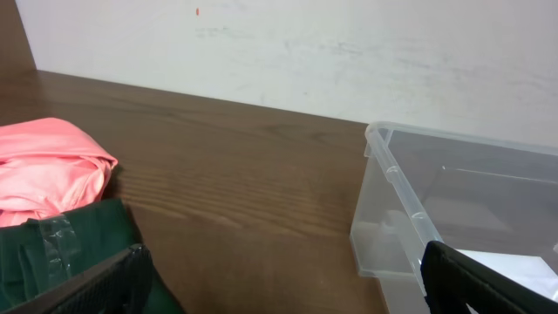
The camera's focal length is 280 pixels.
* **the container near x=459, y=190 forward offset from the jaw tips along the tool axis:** 8.0 in
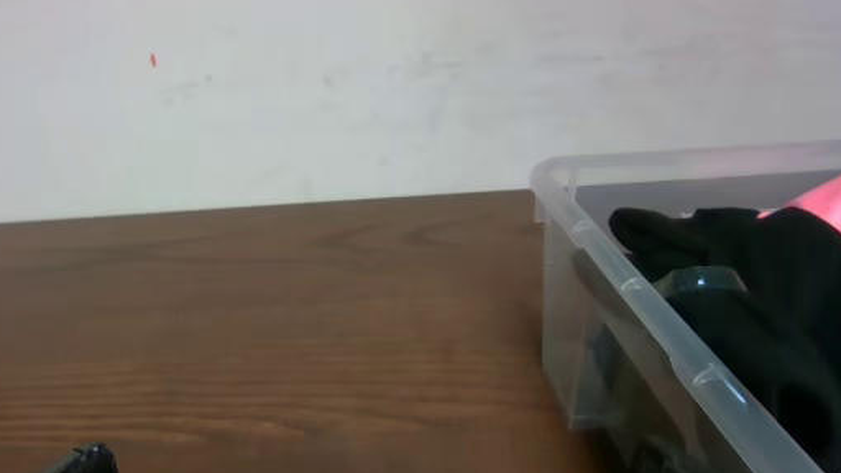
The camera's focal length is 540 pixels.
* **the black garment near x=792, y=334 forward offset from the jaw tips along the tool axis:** 2.9 in
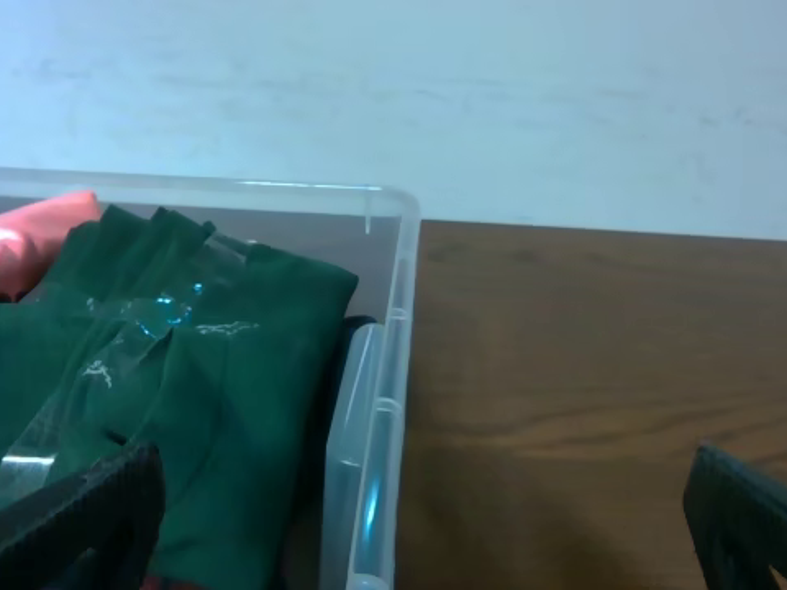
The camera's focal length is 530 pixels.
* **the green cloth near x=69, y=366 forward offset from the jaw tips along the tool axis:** 2.9 in
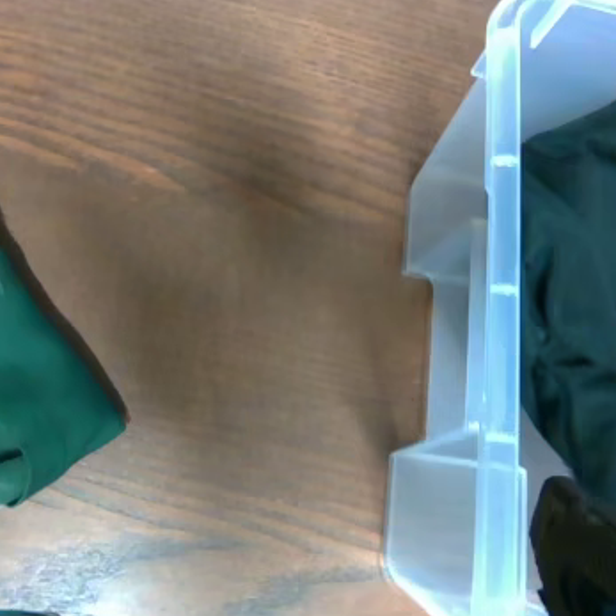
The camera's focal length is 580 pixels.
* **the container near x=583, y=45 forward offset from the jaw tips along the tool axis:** 7.4 in
